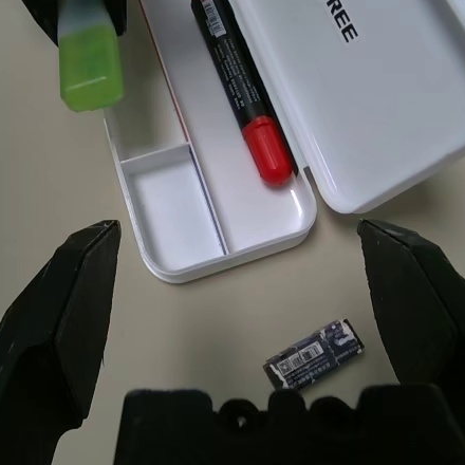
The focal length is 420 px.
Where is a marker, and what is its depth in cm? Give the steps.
Pixel: (263, 137)
Opposite edges: (226, 92), (255, 80)
Apparent size = √((255 - 226)² + (92 - 80)²) = 31 px
Actual size ≈ 1.6 cm
Depth = focal length · actual size / apparent size = 420 · 1.6 / 31 = 21.7 cm
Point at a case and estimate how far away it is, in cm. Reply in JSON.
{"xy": [388, 89], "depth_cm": 17.0}
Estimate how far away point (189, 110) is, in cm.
22.7
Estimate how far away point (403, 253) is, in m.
0.10
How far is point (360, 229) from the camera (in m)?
0.12
